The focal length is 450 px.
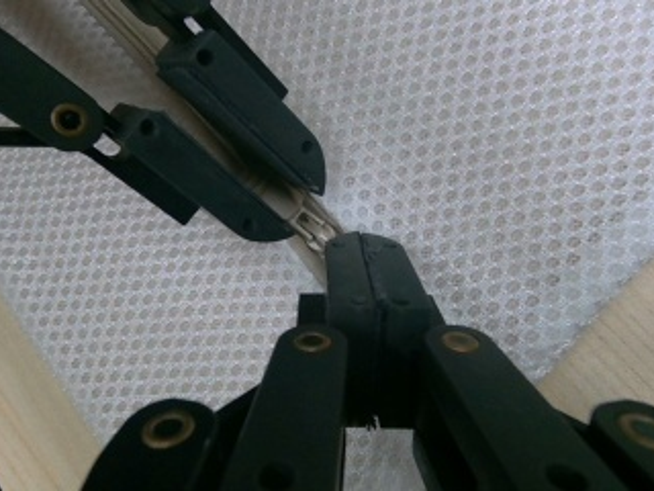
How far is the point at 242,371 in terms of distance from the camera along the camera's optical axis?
11.6cm

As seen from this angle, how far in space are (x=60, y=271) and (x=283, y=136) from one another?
8.4 cm

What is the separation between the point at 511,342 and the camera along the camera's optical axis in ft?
0.348

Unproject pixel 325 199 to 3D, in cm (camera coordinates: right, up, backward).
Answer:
(0.0, 1.2, -11.7)

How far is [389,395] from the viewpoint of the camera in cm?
7.1

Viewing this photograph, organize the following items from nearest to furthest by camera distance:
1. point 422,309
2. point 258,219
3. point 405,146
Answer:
point 422,309 < point 258,219 < point 405,146

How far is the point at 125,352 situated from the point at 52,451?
0.035 metres

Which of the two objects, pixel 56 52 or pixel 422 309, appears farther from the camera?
pixel 56 52

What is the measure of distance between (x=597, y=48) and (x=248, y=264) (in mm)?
103

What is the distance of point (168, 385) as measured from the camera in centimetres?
11.9

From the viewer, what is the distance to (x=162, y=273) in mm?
122

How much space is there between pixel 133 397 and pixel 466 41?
0.424 ft

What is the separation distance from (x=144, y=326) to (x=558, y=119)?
0.121m

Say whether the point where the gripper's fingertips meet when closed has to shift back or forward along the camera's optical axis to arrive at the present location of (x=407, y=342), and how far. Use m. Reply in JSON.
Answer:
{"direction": "back", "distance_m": 0.045}

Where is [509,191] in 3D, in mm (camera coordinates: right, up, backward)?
(45, 13, -109)

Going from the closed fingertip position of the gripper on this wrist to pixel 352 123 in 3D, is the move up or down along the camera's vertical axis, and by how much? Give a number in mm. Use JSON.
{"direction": "up", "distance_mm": 39}

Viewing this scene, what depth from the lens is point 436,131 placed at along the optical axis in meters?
0.114

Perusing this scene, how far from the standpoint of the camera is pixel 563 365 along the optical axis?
0.104 m

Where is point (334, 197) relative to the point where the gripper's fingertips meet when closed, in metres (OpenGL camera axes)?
(-0.006, 0.019, -0.004)

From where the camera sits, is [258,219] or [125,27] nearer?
[258,219]

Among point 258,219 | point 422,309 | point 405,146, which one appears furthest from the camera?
point 405,146

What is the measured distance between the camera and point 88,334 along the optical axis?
12.4 centimetres

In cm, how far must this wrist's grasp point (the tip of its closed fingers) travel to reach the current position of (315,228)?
1.5

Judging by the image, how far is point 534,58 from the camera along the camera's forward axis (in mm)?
111

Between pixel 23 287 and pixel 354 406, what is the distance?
11.1cm

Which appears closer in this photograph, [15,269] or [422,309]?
[422,309]

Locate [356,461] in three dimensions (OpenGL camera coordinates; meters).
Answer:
(0.007, -0.052, -0.107)
